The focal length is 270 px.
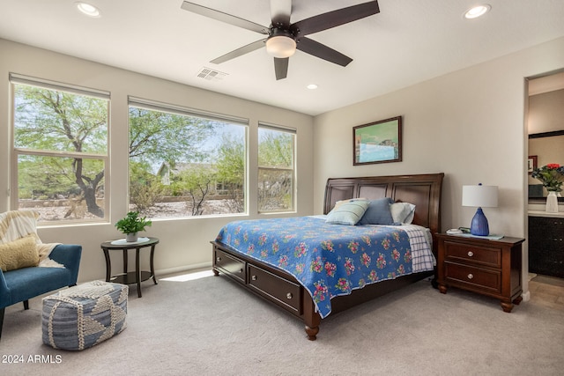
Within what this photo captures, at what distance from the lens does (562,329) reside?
7.47ft

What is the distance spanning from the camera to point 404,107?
4070mm

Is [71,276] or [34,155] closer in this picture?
[71,276]

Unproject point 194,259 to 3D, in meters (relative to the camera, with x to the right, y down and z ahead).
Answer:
(-1.34, 1.09, 4.10)

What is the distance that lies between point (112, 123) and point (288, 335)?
130 inches

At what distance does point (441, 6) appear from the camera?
2.26 m

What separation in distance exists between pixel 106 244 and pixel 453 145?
176 inches

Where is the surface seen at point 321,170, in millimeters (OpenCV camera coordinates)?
(803, -361, 5488)

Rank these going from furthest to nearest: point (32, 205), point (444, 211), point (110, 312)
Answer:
point (444, 211) → point (32, 205) → point (110, 312)

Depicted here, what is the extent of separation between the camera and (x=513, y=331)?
2.26 metres

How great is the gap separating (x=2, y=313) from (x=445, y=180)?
4738mm

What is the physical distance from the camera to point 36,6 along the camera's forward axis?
91.9 inches

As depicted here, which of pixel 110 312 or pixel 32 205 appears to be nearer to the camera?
pixel 110 312

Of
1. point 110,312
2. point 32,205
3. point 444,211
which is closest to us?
point 110,312

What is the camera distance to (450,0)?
85.8 inches

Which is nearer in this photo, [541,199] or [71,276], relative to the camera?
[71,276]

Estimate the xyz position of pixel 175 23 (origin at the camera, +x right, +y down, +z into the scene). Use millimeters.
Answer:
(-1006, -1561, 2539)

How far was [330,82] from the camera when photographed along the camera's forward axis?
389cm

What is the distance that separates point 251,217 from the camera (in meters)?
4.73

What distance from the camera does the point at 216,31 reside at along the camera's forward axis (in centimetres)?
265

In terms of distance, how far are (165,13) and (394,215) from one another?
338cm

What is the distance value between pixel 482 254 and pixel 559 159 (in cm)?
231

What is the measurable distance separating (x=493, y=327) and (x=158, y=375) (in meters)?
2.71
